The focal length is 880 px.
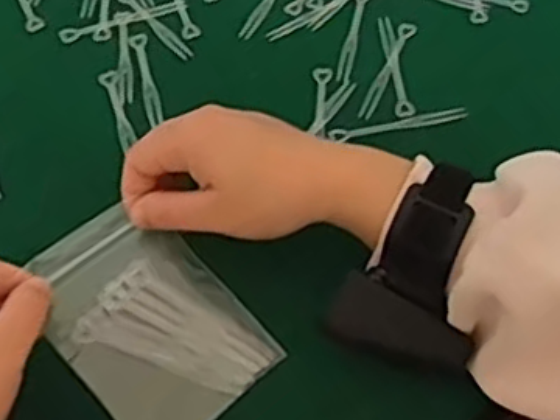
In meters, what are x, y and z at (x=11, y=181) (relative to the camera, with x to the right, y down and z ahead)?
(-0.154, -0.019, 0.551)

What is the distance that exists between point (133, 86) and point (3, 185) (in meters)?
0.099

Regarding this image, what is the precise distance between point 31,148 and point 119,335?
156 millimetres

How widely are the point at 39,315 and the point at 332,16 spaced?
277 mm

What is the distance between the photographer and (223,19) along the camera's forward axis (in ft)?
1.999

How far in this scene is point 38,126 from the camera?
0.572 m

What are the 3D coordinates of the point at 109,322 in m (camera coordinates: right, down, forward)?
(-0.082, 0.054, 0.466)

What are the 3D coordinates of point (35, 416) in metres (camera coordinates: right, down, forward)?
(-0.124, 0.105, 0.499)

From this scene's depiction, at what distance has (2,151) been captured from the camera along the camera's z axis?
566 millimetres

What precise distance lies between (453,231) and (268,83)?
200 millimetres

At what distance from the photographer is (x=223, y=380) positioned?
0.459 m

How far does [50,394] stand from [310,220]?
169 mm

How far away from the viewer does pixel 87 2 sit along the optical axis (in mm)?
632

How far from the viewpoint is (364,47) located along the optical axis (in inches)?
22.86

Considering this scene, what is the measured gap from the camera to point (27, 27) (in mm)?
624

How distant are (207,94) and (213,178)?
14.0 centimetres

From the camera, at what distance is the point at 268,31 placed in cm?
59.8

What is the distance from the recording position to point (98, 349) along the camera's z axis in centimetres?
46.0
